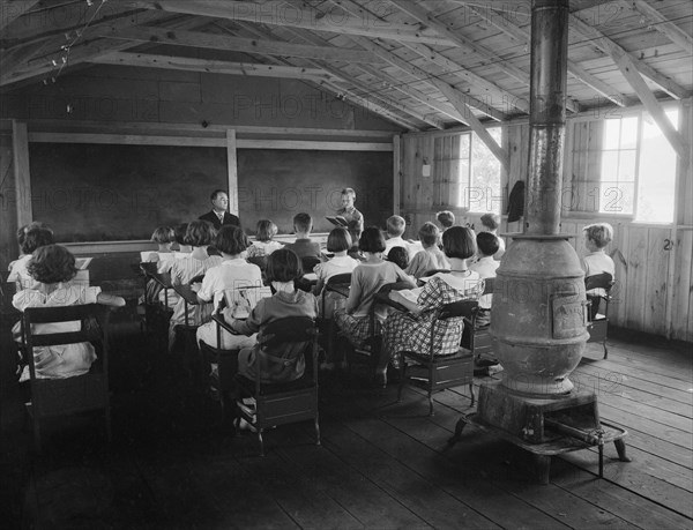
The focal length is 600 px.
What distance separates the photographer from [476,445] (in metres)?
3.69

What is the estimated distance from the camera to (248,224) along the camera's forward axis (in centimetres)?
990

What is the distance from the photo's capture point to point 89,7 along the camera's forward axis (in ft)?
18.5

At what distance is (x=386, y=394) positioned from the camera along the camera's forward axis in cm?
459

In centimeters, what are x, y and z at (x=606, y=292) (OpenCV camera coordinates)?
(239, 25, 551)

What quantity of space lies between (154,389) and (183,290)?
0.82m

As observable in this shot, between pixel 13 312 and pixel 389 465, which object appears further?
pixel 13 312

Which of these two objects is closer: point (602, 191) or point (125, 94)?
point (602, 191)

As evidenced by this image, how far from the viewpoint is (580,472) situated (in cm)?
333

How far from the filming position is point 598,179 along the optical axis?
7.09 meters

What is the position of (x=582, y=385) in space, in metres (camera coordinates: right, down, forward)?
(1.90, 0.97, 4.82)

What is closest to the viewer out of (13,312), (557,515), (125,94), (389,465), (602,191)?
(557,515)

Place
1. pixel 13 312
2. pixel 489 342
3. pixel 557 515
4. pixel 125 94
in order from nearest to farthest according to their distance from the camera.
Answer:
pixel 557 515, pixel 13 312, pixel 489 342, pixel 125 94

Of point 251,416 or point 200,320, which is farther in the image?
point 200,320

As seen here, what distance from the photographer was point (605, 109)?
6.97 m

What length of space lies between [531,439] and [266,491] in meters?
1.44

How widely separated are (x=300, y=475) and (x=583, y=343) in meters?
1.71

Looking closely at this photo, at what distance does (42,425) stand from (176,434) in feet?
3.07

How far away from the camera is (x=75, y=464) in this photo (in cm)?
336

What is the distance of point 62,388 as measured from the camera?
3523mm

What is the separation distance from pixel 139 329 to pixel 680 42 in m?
5.96

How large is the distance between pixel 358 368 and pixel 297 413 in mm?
1721

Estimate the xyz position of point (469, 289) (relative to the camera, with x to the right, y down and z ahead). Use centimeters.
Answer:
(85, 17, 415)
